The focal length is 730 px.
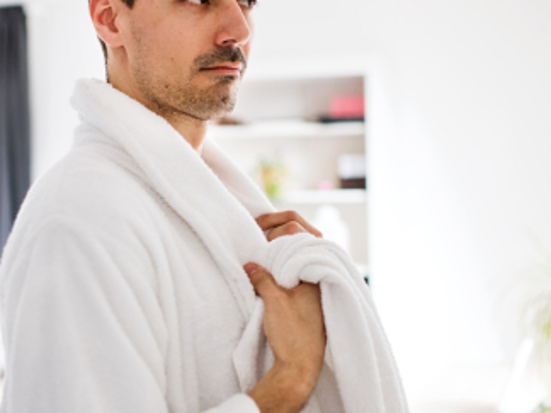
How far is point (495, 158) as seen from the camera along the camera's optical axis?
401cm

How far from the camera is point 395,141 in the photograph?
417 centimetres

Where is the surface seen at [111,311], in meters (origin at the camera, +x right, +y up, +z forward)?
(-0.18, -0.12, 0.81)

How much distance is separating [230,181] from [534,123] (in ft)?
10.1

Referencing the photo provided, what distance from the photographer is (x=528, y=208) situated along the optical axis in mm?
3980

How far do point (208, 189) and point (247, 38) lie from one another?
23 centimetres

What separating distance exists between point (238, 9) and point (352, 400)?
1.83 feet

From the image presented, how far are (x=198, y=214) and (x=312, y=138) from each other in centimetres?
341

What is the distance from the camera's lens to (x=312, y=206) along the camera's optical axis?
4333mm

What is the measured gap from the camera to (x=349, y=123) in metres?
4.00

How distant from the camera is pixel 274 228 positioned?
1147 millimetres

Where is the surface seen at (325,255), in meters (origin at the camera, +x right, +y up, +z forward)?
(0.06, -0.06, 0.96)

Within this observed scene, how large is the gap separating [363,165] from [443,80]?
646 mm

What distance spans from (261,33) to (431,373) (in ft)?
7.21

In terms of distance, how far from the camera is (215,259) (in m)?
0.98

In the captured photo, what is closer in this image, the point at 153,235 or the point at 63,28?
the point at 153,235

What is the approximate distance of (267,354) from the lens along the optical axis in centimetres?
98

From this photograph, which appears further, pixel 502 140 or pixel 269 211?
pixel 502 140

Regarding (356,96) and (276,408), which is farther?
(356,96)

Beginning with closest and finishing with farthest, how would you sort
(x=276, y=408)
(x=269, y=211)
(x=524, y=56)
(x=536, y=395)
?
1. (x=276, y=408)
2. (x=269, y=211)
3. (x=536, y=395)
4. (x=524, y=56)

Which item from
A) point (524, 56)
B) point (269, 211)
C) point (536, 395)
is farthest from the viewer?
point (524, 56)

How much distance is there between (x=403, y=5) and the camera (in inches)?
162

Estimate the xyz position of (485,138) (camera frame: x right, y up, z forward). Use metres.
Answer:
(1.14, 0.37, 4.02)
